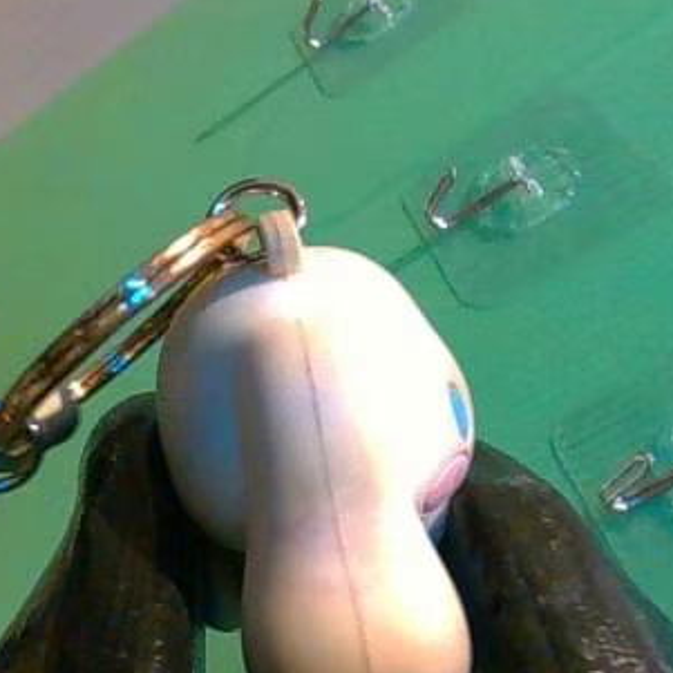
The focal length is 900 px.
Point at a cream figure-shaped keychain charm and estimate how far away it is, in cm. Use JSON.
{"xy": [316, 405], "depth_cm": 6.7}
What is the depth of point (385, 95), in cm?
29.8
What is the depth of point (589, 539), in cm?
7.1
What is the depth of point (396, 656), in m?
0.062
